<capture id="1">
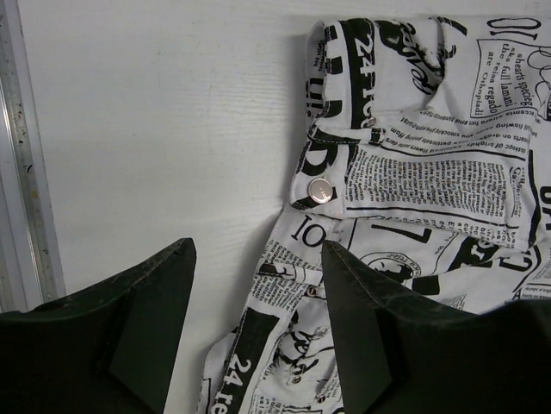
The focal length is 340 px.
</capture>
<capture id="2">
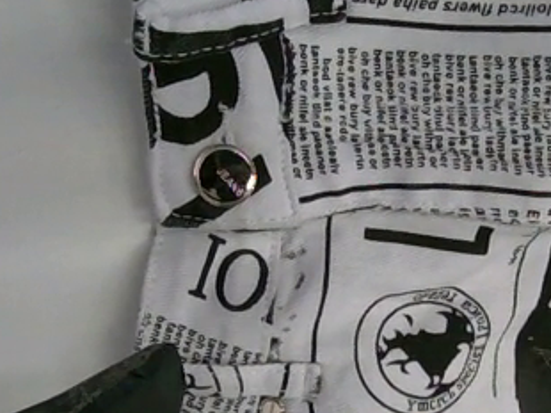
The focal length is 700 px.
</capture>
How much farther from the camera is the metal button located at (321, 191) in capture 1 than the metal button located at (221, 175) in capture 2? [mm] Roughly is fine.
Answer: 40 millimeters
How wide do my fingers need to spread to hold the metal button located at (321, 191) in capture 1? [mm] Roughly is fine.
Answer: 18 millimeters
